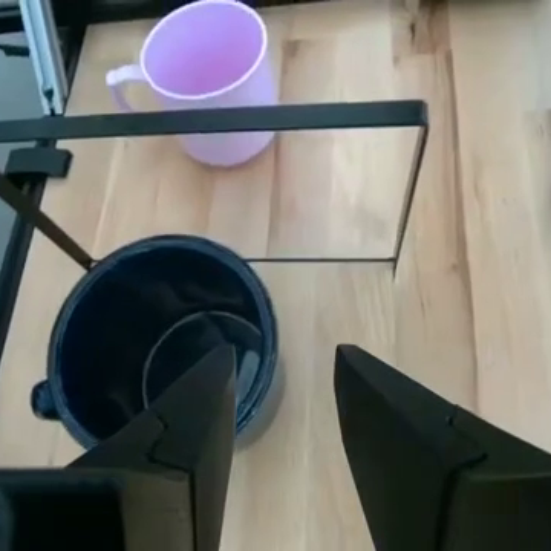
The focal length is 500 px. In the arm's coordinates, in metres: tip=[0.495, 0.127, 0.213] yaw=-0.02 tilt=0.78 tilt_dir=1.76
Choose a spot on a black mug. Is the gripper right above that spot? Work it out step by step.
Black mug: pixel (167, 337)
Spot straight below the gripper: (335, 445)
Offset right in the picture ≈ -0.087 m
Offset up in the picture ≈ 0.053 m
Picture right, in the arm's axes = (cos(yaw), sin(yaw)) = (cos(-0.02), sin(-0.02)) = (1.000, -0.020)
Picture up, in the arm's axes = (-sin(yaw), cos(yaw)) = (0.020, 1.000)
Move = offset right × picture right + offset up × picture up = -0.087 × (1.000, -0.020) + 0.053 × (0.020, 1.000) = (-0.086, 0.055) m
New position = tip + move = (0.495, 0.127) + (-0.086, 0.055) = (0.409, 0.182) m
Length of the move = √((-0.086)² + 0.055²) = 0.102 m
Lined up (within 0.02 m)? 0.102 ≥ 0.02, so no
